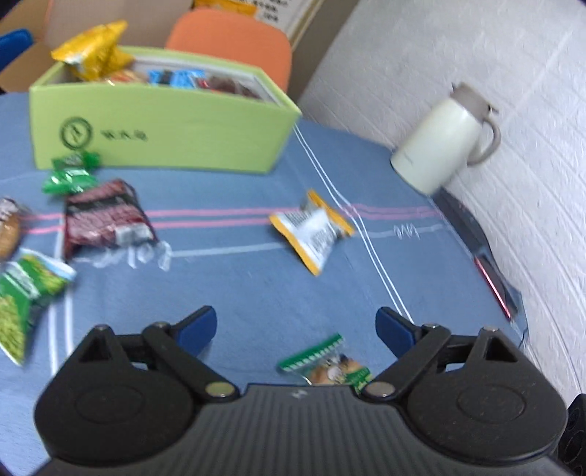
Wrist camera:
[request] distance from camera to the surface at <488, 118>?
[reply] About 0.419 m.
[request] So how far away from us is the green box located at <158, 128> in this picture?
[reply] Close to 0.213 m.
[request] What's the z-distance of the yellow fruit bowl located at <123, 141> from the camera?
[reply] I can't tell, because I don't see any yellow fruit bowl.
